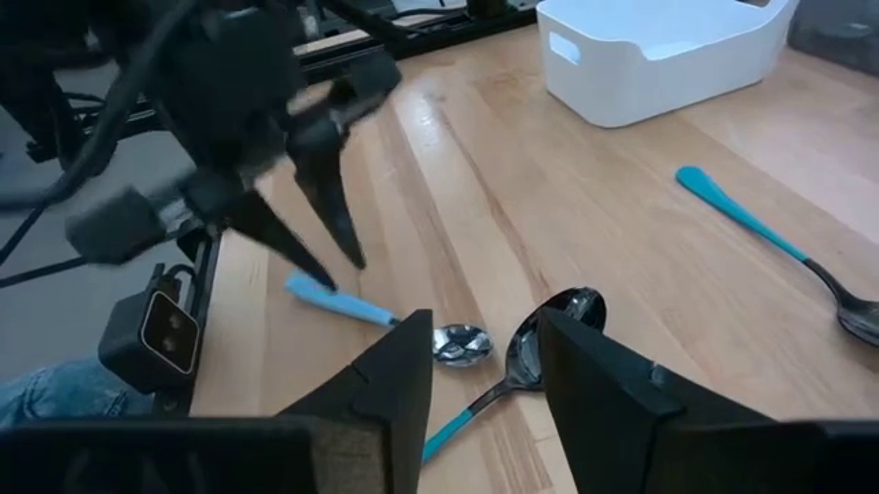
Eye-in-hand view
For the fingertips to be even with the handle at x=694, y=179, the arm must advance 23.0cm.
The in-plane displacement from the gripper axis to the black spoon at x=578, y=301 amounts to 6.2cm right and 5.4cm down.
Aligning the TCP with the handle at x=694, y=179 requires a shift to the right.
